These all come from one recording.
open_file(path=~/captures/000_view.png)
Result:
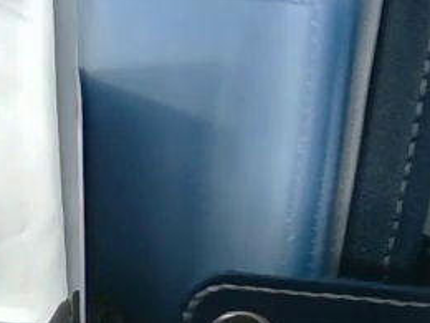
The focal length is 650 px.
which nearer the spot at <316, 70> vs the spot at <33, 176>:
spot at <316, 70>
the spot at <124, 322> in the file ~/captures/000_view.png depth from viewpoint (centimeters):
14.2
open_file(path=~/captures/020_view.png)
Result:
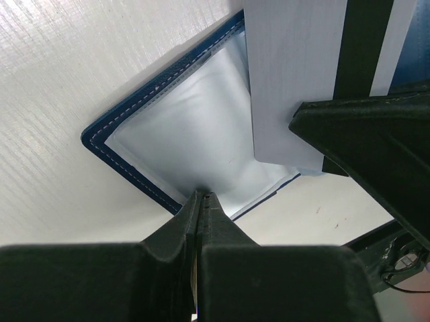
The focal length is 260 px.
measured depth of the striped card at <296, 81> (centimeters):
11.3
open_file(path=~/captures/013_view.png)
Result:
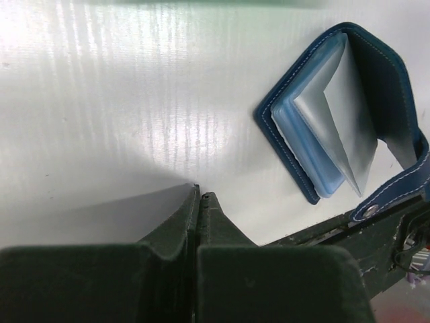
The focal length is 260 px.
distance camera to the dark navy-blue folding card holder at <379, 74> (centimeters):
15.3
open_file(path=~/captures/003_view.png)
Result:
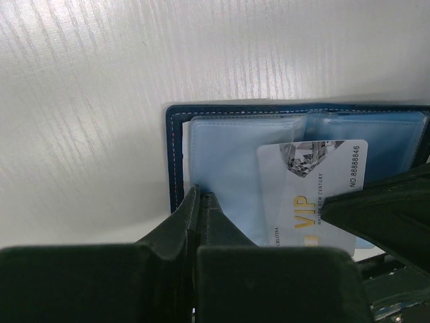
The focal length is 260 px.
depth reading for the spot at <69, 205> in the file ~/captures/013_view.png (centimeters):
11.7
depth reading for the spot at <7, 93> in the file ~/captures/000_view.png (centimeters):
15.2
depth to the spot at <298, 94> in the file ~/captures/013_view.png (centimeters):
14.5
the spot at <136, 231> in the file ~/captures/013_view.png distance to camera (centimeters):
13.8
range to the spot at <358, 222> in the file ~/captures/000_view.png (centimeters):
11.6
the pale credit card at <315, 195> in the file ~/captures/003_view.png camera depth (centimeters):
14.8
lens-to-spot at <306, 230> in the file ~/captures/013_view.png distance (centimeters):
22.6
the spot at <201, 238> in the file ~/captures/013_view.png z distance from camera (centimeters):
8.3
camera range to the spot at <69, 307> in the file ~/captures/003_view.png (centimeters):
2.9
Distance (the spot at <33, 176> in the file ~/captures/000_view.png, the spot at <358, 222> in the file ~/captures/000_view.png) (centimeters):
8.1
